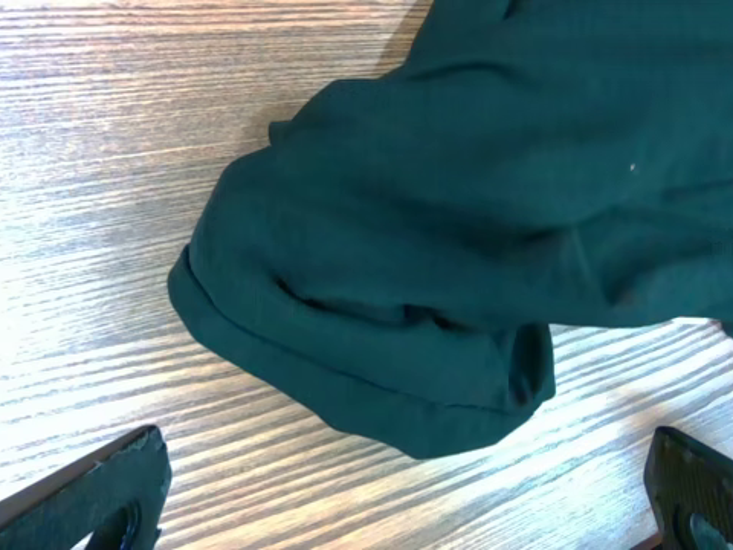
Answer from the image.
Prompt: So how far away from us is the black T-shirt at (535, 199) in this picture? Use a full sentence.
Response: Looking through the camera, the black T-shirt at (535, 199) is about 9.0 inches away.

Prompt: depth of point (464, 284)
Use a full sentence.
Response: Relative to the camera, point (464, 284) sits at a depth of 8.7 inches.

Prompt: What's the z-distance of point (613, 452) from the camera? Use a full sentence.
Response: From the lens, point (613, 452) is about 12.1 inches away.

